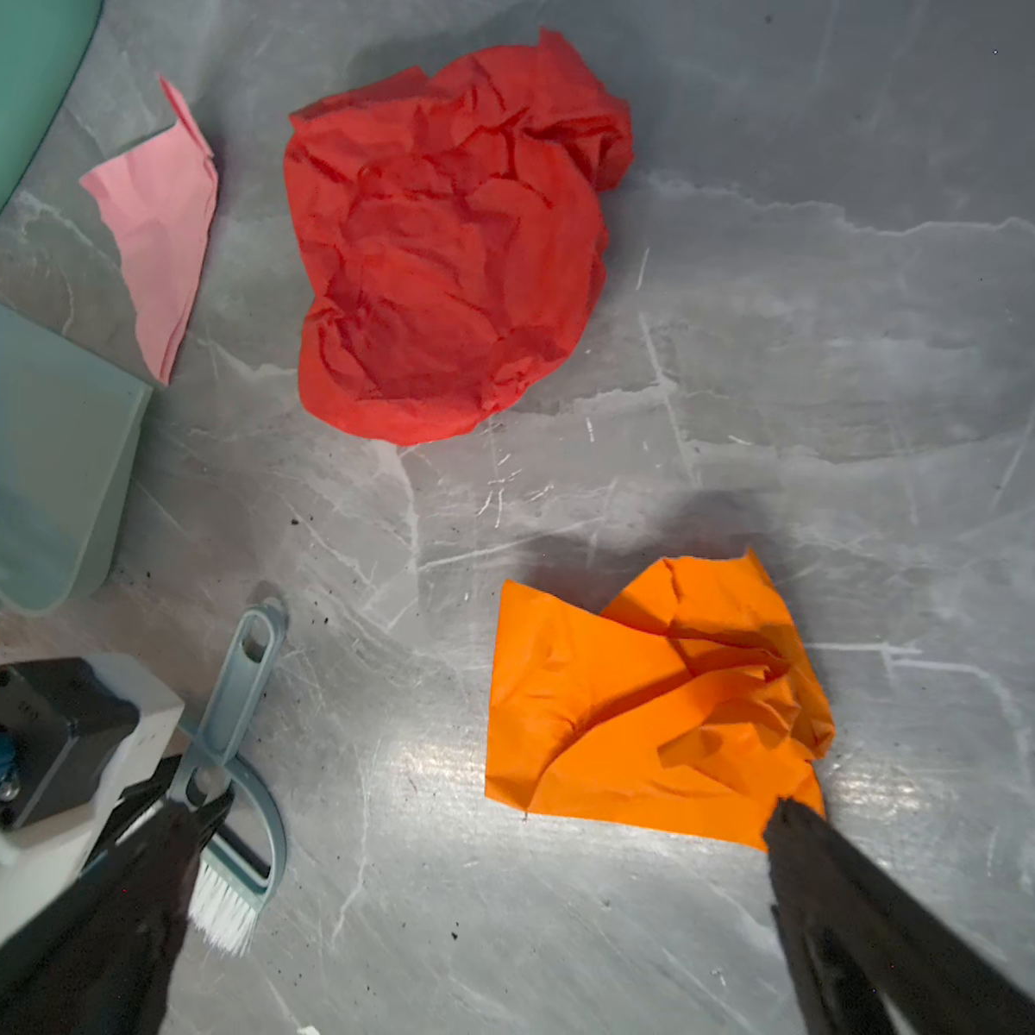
Carrying the dustpan to the orange scrap at (650, 708) means a horizontal move to the right in the frame.
In this photo, the way the pink scrap at (161, 234) must go, left or right, to reach the red scrap at (443, 242) is right.
In this shot, the vertical image direction of the dustpan with respect to the orange scrap at (650, 708) is up.
Relative to the orange scrap at (650, 708), the dustpan in camera depth is farther.
the depth move for the dustpan to reach the red scrap at (443, 242), relative to the camera, is closer
